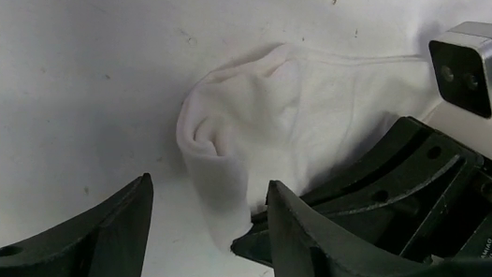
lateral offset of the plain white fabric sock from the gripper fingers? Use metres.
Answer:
0.039 m to the right
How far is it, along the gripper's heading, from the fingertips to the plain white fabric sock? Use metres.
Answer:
around 0.051 m
